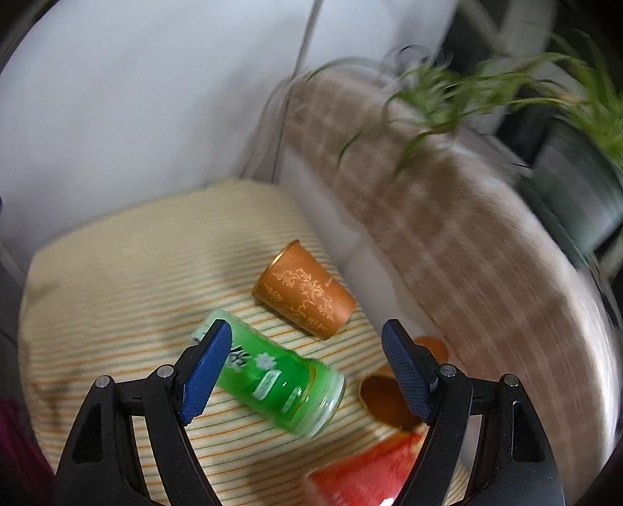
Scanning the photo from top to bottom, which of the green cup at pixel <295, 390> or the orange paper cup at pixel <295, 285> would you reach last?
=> the green cup
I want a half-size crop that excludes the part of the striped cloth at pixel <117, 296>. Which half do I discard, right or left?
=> left
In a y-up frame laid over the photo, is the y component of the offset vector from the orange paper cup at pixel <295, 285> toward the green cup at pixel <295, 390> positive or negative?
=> negative
